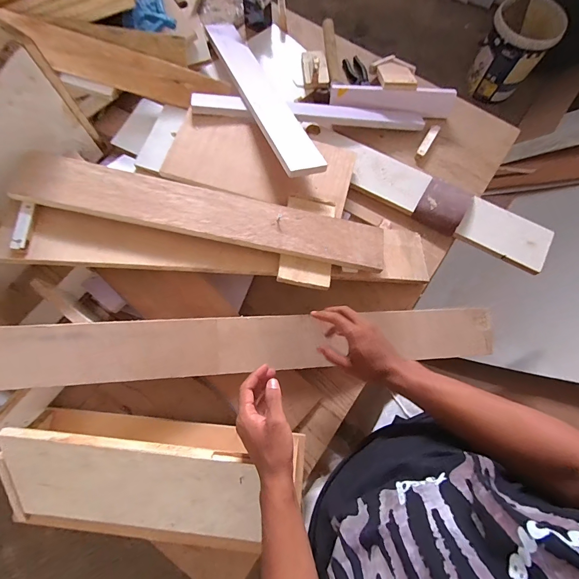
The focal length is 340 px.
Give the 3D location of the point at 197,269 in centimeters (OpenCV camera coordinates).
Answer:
(-16.7, -3.6, 61.5)

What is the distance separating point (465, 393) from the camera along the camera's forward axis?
453 mm

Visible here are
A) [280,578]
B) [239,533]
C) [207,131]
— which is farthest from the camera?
[207,131]

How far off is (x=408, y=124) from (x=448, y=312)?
1.556 ft

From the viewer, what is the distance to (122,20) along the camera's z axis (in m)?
0.76

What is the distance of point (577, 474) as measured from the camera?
35.0 cm

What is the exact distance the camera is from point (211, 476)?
19.96 inches

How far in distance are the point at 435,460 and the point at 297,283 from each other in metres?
0.35

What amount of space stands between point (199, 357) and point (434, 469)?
401mm

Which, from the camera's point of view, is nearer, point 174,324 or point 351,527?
point 351,527

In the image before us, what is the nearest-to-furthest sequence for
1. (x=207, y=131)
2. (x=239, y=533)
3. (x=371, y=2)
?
(x=239, y=533)
(x=207, y=131)
(x=371, y=2)

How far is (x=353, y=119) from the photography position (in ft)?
2.73

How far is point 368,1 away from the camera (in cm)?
199.3

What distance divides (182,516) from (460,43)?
251.9cm

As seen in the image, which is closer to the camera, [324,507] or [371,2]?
[324,507]

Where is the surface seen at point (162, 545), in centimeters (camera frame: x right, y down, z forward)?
(-21.5, 43.5, 57.8)

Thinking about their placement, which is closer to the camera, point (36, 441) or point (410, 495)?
point (410, 495)

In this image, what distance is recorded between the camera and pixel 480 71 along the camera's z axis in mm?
1641

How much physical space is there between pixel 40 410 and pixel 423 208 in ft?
2.82

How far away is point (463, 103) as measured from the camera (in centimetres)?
86.1

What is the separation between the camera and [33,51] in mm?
513

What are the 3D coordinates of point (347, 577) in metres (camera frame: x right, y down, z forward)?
(0.062, 0.308, 0.364)

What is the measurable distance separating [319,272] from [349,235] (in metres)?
0.10
